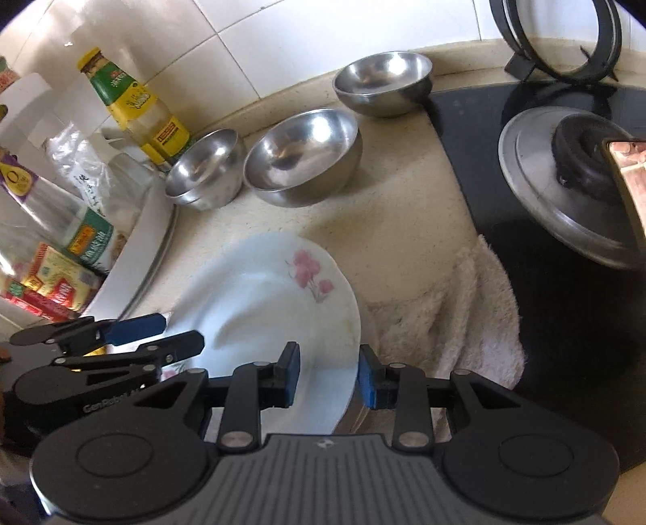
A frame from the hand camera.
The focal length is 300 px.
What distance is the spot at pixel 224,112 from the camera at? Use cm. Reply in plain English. 38.6 cm or so.
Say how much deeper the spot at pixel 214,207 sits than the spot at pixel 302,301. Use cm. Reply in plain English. by 16.6 cm
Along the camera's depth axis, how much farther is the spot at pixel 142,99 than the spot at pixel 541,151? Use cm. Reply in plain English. Something like 8.8 cm.
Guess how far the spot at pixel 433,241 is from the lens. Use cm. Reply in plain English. Depth: 21.8 cm.
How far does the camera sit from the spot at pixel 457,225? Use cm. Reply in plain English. Around 21.6 cm.
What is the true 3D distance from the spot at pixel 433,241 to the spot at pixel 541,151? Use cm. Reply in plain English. About 14.0 cm, straight-line.
